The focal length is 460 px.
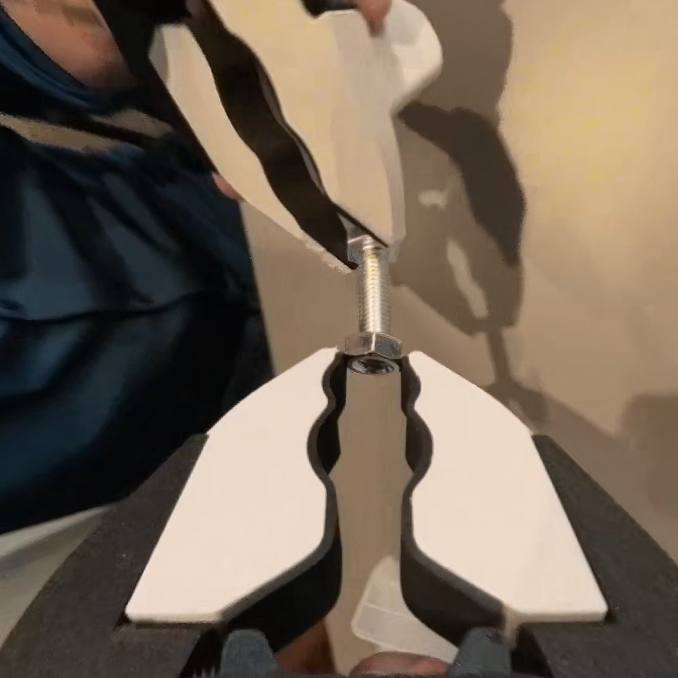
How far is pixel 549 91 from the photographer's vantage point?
0.23 m

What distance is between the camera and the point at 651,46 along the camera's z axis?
0.21 m

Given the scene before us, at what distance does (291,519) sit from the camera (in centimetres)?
7.5

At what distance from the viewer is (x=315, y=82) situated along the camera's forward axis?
0.12 meters

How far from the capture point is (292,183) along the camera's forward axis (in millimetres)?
155

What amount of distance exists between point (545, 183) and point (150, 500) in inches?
9.36

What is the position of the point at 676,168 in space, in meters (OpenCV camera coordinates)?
(0.156, -0.077, 0.209)

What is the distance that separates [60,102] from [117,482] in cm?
35.5

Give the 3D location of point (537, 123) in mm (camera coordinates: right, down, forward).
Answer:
(103, -107, 240)

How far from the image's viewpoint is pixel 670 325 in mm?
215

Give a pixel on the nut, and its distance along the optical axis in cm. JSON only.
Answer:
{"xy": [371, 345], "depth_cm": 12.9}

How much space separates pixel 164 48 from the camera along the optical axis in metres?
0.16

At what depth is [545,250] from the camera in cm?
24.3

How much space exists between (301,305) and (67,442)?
24.8 cm
